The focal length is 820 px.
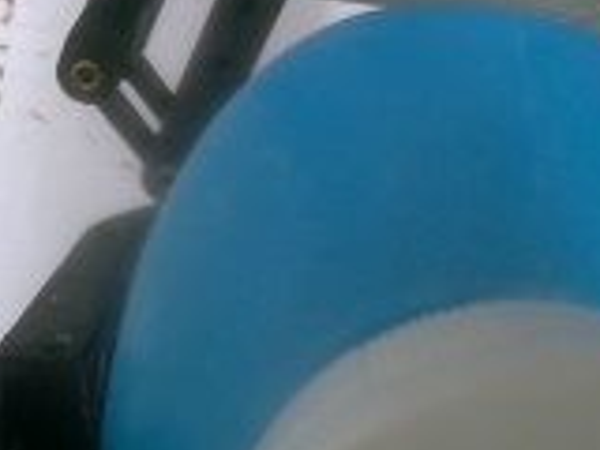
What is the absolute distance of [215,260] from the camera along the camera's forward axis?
81mm

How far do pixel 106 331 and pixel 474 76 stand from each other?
0.053 metres

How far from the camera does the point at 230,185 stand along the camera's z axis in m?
0.083

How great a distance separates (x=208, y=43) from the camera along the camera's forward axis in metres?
0.133

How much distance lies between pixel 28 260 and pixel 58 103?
7.2 cm

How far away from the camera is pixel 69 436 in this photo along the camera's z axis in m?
0.090

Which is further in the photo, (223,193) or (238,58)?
(238,58)

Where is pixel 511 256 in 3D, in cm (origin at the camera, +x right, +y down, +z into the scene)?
(1.9, 0.3, 7.3)

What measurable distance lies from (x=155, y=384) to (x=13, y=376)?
0.019 m

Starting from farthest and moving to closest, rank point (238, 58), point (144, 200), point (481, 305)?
point (144, 200)
point (238, 58)
point (481, 305)

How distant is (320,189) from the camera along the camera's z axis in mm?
79

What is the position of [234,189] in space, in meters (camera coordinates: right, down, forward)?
(-0.007, -0.004, 0.083)

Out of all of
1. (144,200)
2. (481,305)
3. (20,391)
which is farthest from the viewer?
(144,200)

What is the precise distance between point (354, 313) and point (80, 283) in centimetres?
4.7

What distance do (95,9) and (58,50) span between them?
24.2cm

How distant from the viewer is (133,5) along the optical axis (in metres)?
0.129

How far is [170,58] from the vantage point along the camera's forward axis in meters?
0.357

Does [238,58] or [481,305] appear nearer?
[481,305]

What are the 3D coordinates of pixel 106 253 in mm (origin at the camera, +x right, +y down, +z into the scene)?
(-27, 4, 116)

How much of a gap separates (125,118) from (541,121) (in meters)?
0.086

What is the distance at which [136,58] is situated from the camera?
136 millimetres

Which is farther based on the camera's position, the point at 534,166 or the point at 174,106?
the point at 174,106

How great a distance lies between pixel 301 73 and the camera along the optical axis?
0.086m
